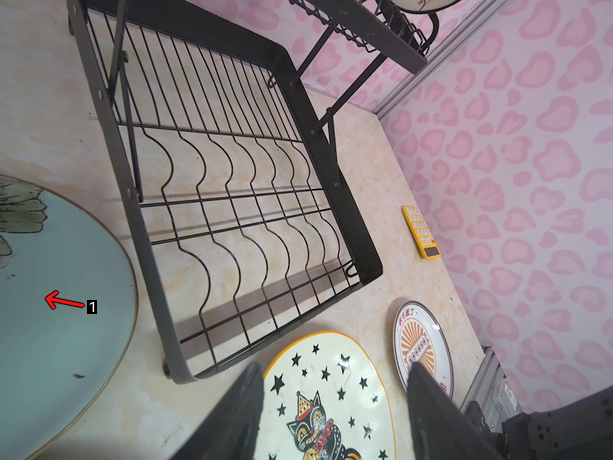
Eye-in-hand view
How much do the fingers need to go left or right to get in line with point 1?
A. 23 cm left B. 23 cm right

A. 23 cm left

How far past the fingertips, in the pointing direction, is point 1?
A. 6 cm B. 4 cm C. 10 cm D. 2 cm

C. 10 cm

